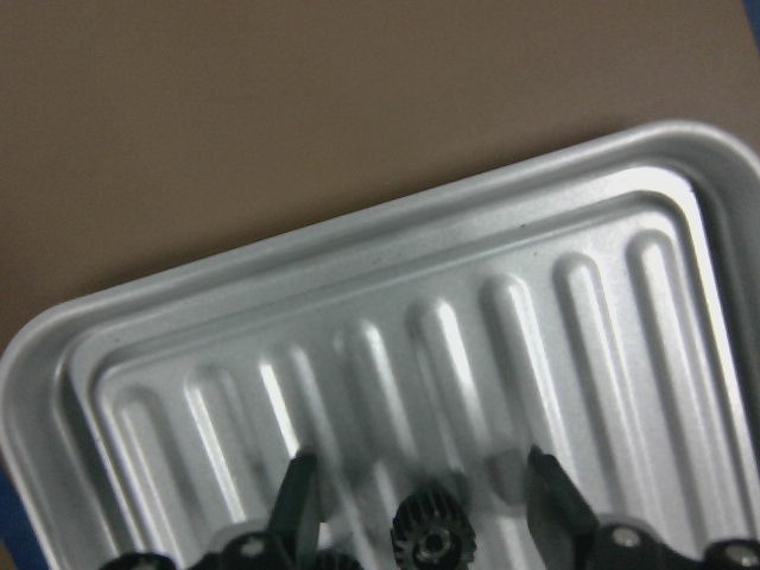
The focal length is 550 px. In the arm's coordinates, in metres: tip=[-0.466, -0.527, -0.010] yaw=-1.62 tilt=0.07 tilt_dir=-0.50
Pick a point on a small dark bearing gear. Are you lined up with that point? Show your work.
Small dark bearing gear: pixel (434, 538)
Where the gripper would land: (423, 483)
Error right in the picture ≈ 0.001 m
Error up in the picture ≈ -0.009 m
Picture right, in the arm's axes = (cos(yaw), sin(yaw)) = (cos(-1.62), sin(-1.62)) = (-0.049, -0.999)
Picture up, in the arm's axes = (-sin(yaw), cos(yaw)) = (0.999, -0.049)
Move = error right * picture right + error up * picture up = 0.001 * (-0.049, -0.999) + (-0.009) * (0.999, -0.049) = (-0.009, -0.001) m
Target = tip + move = (-0.466, -0.527) + (-0.009, -0.001) = (-0.475, -0.528) m
Distance to move = sqrt((-0.009)^2 + (-0.001)^2) = 0.009 m
Lined up (within 0.02 m)? 0.009 < 0.02, so yes
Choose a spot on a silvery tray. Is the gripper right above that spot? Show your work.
Silvery tray: pixel (358, 263)
Where the gripper would land: (423, 483)
Error right in the picture ≈ -0.017 m
Error up in the picture ≈ 0.064 m
Picture right, in the arm's axes = (cos(yaw), sin(yaw)) = (cos(-1.62), sin(-1.62)) = (-0.049, -0.999)
Picture up, in the arm's axes = (-sin(yaw), cos(yaw)) = (0.999, -0.049)
Move = error right * picture right + error up * picture up = -0.017 * (-0.049, -0.999) + 0.064 * (0.999, -0.049) = (0.065, 0.014) m
Target = tip + move = (-0.466, -0.527) + (0.065, 0.014) = (-0.401, -0.513) m
Distance to move = sqrt(0.065^2 + 0.014^2) = 0.066 m
Lined up (within 0.02 m)? 0.066 >= 0.02, so no
